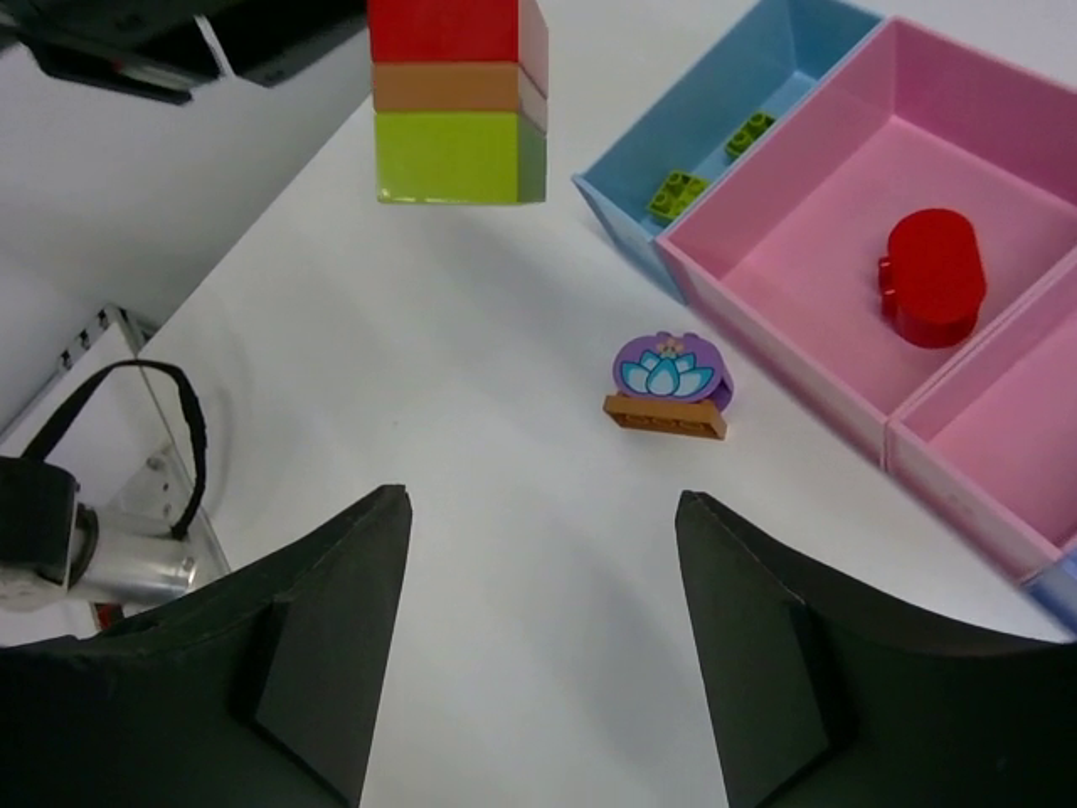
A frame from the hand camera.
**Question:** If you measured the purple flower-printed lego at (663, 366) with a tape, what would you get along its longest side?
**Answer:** approximately 6.4 cm

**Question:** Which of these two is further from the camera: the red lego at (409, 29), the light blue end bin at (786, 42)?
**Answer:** the light blue end bin

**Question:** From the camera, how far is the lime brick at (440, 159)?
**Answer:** approximately 14.5 cm

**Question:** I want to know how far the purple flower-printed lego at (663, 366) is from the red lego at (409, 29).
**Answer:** approximately 25.5 cm

